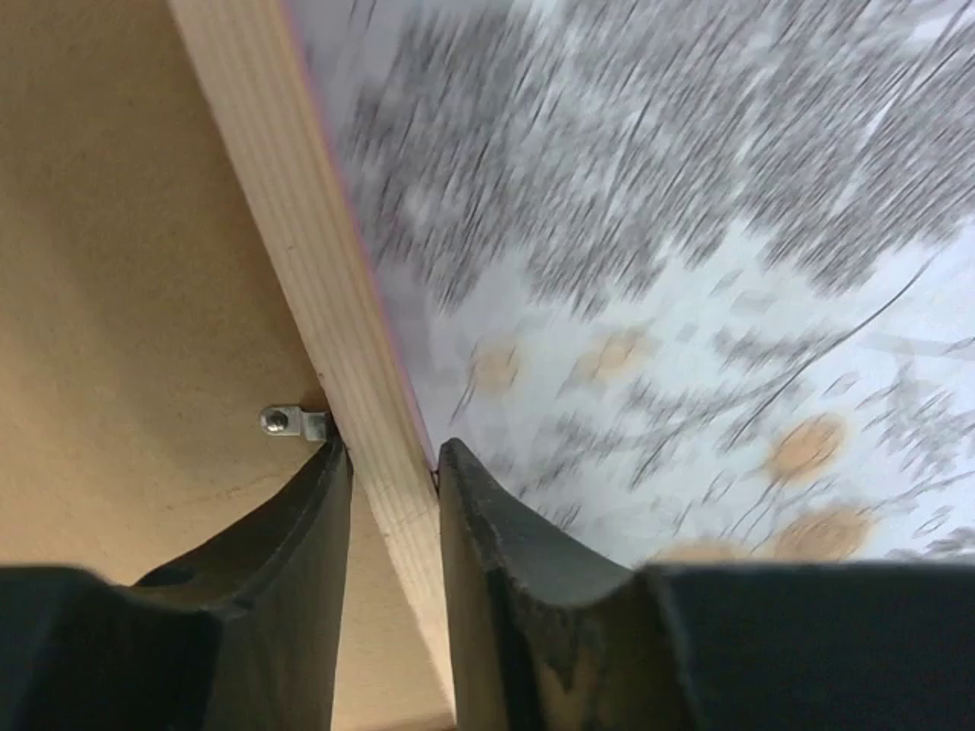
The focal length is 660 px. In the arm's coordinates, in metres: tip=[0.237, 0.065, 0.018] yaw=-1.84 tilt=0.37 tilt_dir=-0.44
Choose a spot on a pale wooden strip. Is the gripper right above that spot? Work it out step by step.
Pale wooden strip: at (249, 114)
Going straight down, the gripper lands at: (392, 453)
Error right in the picture ≈ -0.025 m
Error up in the picture ≈ 0.072 m
Picture right, in the arm's axes = (cos(yaw), sin(yaw)) = (cos(-1.84), sin(-1.84)) = (-0.266, -0.964)
Picture up, in the arm's axes = (-sin(yaw), cos(yaw)) = (0.964, -0.266)
Move = error right × picture right + error up × picture up = -0.025 × (-0.266, -0.964) + 0.072 × (0.964, -0.266) = (0.076, 0.005) m
New position = tip + move = (0.237, 0.065) + (0.076, 0.005) = (0.313, 0.070) m
Distance to move = √(0.076² + 0.005²) = 0.076 m
Lined up (within 0.02 m)? 0.076 ≥ 0.02, so no
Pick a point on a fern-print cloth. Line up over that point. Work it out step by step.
Fern-print cloth: at (692, 197)
Going straight down, the gripper lands at: (392, 453)
Error right in the picture ≈ 0.067 m
Error up in the picture ≈ 0.052 m
Picture right, in the arm's axes = (cos(yaw), sin(yaw)) = (cos(-1.84), sin(-1.84)) = (-0.266, -0.964)
Picture up, in the arm's axes = (-sin(yaw), cos(yaw)) = (0.964, -0.266)
Move = error right × picture right + error up × picture up = 0.067 × (-0.266, -0.964) + 0.052 × (0.964, -0.266) = (0.032, -0.078) m
New position = tip + move = (0.237, 0.065) + (0.032, -0.078) = (0.269, -0.013) m
Distance to move = √(0.032² + (-0.078)²) = 0.084 m
Lined up before the move (within 0.02 m)? 0.084 ≥ 0.02, so no
